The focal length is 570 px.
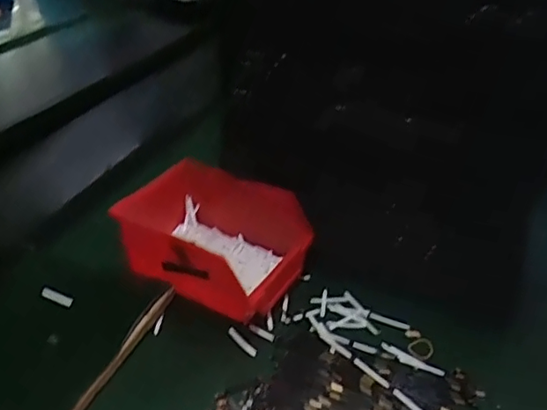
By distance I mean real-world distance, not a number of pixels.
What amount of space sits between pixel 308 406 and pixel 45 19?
203.0 centimetres

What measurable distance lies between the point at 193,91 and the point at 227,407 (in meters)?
0.48

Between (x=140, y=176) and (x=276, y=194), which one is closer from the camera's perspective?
(x=276, y=194)

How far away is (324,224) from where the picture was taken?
49.4 centimetres

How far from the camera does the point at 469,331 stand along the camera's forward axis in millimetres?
477

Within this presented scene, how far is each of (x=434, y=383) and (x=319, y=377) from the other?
82 mm

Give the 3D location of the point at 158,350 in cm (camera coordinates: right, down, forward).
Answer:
(-8.9, 11.4, 44.1)

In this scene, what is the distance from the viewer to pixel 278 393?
396 millimetres

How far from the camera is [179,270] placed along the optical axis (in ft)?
1.51

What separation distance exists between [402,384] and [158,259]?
0.21m

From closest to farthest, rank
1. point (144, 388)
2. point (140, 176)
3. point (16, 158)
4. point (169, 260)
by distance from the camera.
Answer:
1. point (144, 388)
2. point (169, 260)
3. point (140, 176)
4. point (16, 158)

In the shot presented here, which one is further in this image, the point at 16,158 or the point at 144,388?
the point at 16,158

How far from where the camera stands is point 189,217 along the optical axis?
551 mm

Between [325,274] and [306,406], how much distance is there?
0.487 feet

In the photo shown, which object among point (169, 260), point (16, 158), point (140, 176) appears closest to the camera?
point (169, 260)

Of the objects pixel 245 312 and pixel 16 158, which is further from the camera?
pixel 16 158

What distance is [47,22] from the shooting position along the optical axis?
203.8 cm

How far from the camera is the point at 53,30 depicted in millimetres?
2054

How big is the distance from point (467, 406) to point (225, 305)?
0.617ft

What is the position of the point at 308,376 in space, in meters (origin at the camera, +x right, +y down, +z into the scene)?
(0.025, 0.124, 0.413)

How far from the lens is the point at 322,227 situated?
0.50 m

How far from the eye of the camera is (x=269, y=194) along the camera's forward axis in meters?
0.50

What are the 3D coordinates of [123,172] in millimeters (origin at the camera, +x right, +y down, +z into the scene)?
(-224, -49, 841)
